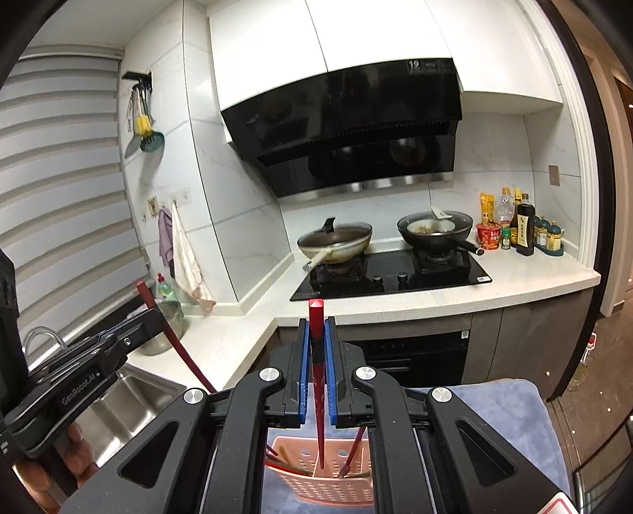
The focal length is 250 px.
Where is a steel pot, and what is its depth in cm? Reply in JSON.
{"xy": [330, 245], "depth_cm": 90.5}
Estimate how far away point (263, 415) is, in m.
0.063
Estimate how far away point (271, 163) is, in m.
1.026
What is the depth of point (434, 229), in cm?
92.1
